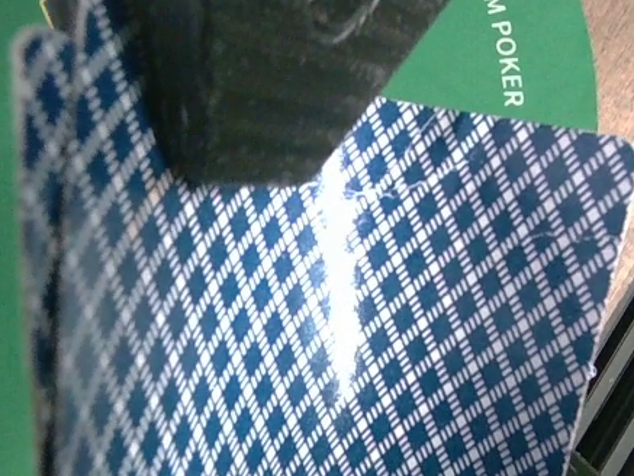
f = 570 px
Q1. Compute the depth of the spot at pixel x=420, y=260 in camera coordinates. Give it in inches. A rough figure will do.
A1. ~3 inches

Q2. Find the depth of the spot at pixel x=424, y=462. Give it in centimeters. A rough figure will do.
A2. ~7 centimeters

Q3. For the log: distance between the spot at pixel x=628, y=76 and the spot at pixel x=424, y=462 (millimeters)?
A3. ~303 millimeters

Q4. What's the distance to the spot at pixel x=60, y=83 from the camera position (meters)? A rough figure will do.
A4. ~0.05 meters

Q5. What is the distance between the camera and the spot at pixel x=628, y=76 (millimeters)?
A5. ~298 millimeters

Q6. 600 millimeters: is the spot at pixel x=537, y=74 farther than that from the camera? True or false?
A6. false

